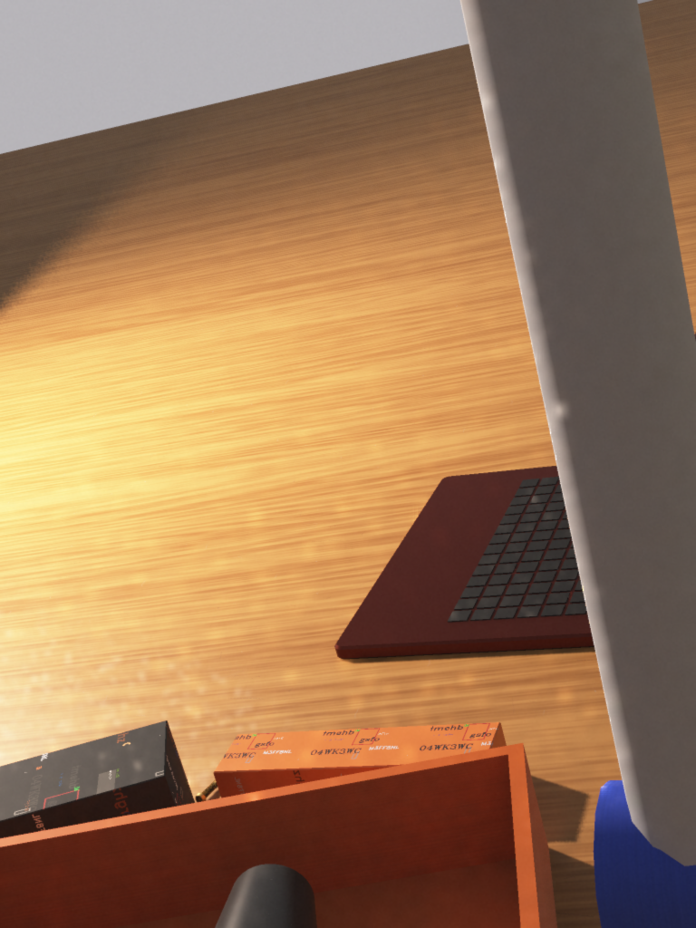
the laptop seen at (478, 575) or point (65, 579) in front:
The laptop seen at (478, 575).
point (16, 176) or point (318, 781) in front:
Point (318, 781).
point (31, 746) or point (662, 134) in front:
Point (31, 746).
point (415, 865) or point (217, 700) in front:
Point (415, 865).
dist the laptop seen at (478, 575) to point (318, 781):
1.2 feet.
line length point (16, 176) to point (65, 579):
11.5 feet.
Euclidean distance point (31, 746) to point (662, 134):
6.5 feet.
